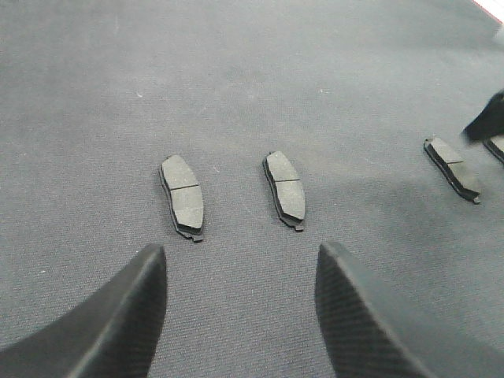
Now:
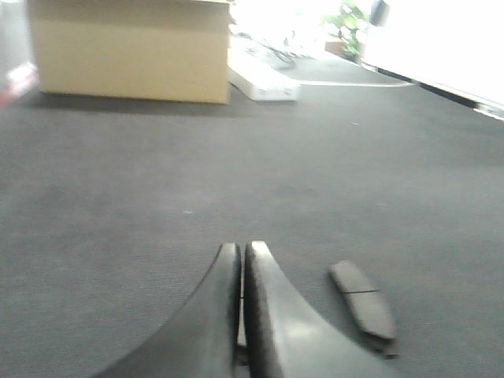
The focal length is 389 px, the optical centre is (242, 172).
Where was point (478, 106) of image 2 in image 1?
out of view
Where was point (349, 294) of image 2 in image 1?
[275, 182]
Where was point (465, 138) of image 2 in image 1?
[419, 12]
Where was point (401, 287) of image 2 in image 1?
[320, 174]
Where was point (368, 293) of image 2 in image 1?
[290, 181]
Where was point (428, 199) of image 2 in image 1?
[364, 86]
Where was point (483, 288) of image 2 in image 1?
[384, 175]
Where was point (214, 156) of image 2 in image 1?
[165, 24]
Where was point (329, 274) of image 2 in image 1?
[264, 164]
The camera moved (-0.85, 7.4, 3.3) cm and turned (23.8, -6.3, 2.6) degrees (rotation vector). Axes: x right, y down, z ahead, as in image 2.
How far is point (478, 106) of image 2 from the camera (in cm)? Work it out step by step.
Match in image 1: out of view, so can't triangulate
Depth ≈ 122.1 cm
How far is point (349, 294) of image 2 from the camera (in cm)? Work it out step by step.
Match in image 1: (275, 182)
Lens distortion: small
Corrected for the turn = (275, 182) rotated by (-23.8, 6.3, -2.6) degrees = (330, 355)
Disparity in y = 355 − 294 = 61 px
Pixels from centre = 355 − 172 = 183 px
Depth = (focal length × move down − pixels from centre × move ahead) ÷ disparity = (389 × 7.4 − 183 × 3.3) ÷ 61 = (2878.6 − 603.9) ÷ 61 = 2274.7 ÷ 61 = 37.3 cm
